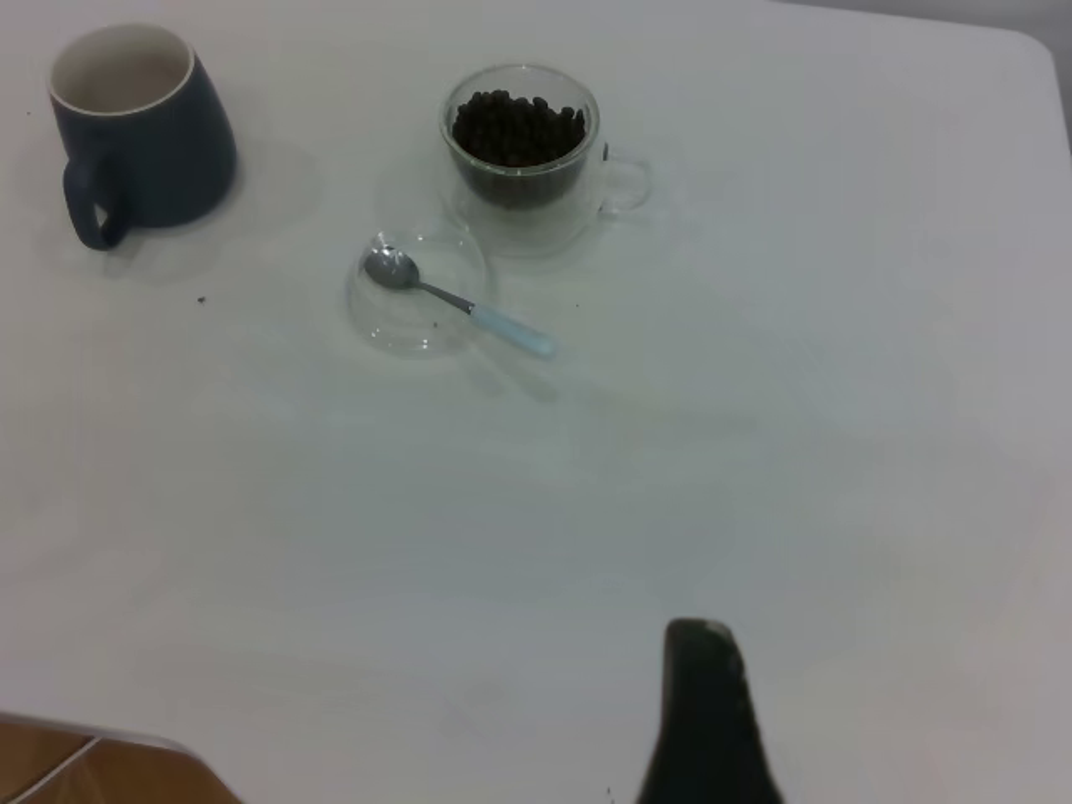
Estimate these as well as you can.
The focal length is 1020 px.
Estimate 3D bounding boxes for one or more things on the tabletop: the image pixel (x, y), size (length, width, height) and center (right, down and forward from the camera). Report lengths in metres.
- dark blue mug: [146, 134], [0.105, 0.082, 0.089], [-0.232, -0.146, 0.581] m
- clear glass cup: [535, 211], [0.127, 0.086, 0.070], [0.009, -0.138, 0.593] m

